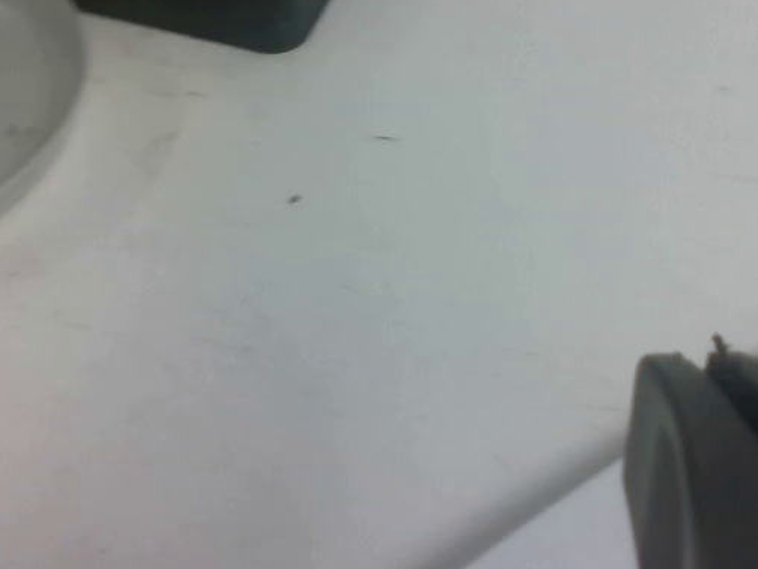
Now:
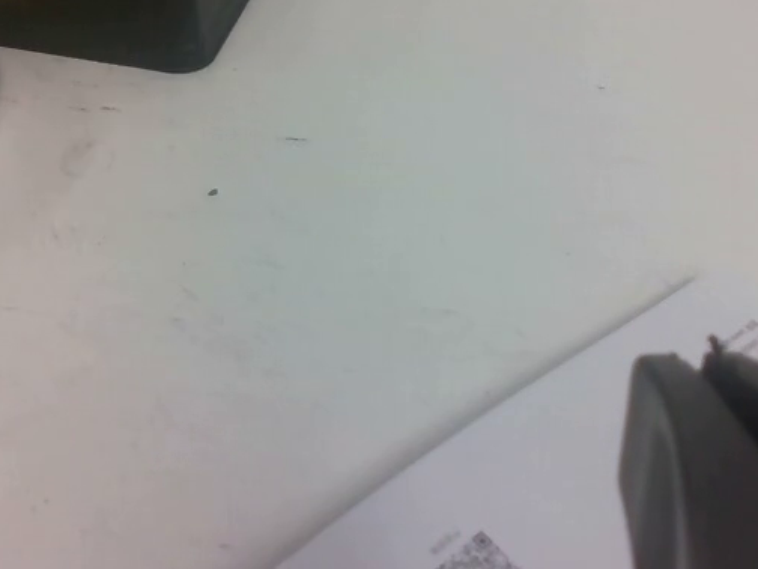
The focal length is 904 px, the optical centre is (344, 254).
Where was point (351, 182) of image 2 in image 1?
[440, 194]
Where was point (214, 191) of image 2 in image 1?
[295, 198]
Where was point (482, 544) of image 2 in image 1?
out of view
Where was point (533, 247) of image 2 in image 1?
[634, 285]
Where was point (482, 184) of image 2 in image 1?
[583, 204]
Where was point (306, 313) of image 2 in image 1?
[381, 348]
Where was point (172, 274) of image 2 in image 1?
[246, 293]
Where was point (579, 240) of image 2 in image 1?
[687, 279]
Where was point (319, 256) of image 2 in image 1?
[400, 281]
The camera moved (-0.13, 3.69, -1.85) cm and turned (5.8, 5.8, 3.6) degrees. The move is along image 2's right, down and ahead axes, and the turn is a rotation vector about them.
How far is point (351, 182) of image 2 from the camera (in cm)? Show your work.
In image 1: (440, 194)
Lens distortion: small
With the camera's turn undone = (440, 194) rotated by (-5.8, -5.8, -3.6) degrees = (347, 283)
Parallax in y = 283 - 182 = 101 px
Pixels from centre = 283 - 254 = 29 px
Depth = (focal length * move down - pixels from centre * move ahead) / parallax = (904 * 3.69 - 29 * (-1.85)) / 101 = (3335.76 - (-53.65)) / 101 = 3389.41 / 101 = 33.6 cm
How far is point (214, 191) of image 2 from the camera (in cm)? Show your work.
In image 1: (295, 198)
Lens distortion: small
With the camera's turn undone = (295, 198) rotated by (-5.8, -5.8, -3.6) degrees = (202, 296)
Parallax in y = 296 - 191 = 105 px
Pixels from centre = 296 - 254 = 42 px
Depth = (focal length * move down - pixels from centre * move ahead) / parallax = (904 * 3.69 - 42 * (-1.85)) / 105 = (3335.76 - (-77.7)) / 105 = 3413.46 / 105 = 32.5 cm
